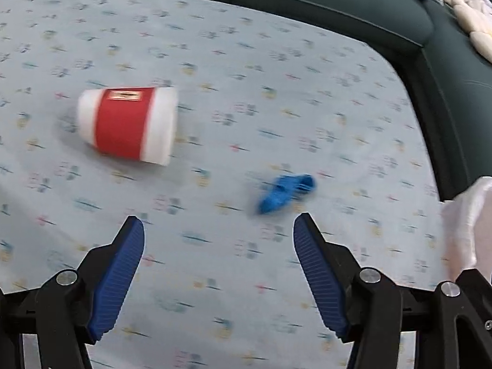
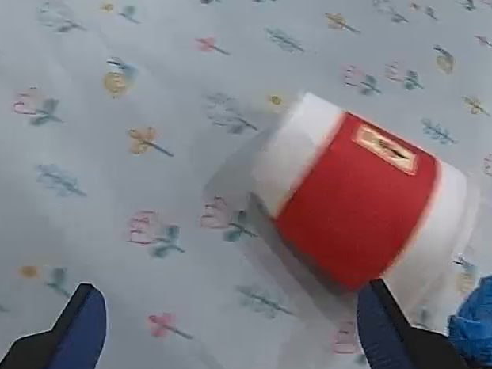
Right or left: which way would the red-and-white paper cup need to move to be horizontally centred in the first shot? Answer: right
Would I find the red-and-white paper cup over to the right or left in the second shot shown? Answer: right
